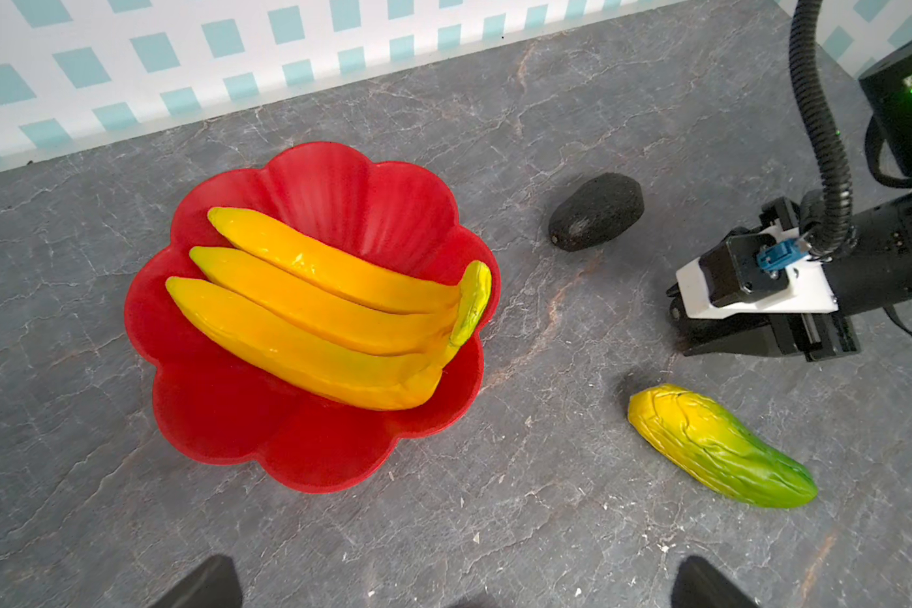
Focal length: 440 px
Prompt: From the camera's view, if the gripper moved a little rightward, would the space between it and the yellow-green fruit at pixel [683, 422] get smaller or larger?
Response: smaller

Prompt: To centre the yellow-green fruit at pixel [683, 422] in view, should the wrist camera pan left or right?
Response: right

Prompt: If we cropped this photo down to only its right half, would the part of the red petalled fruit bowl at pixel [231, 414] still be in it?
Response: no

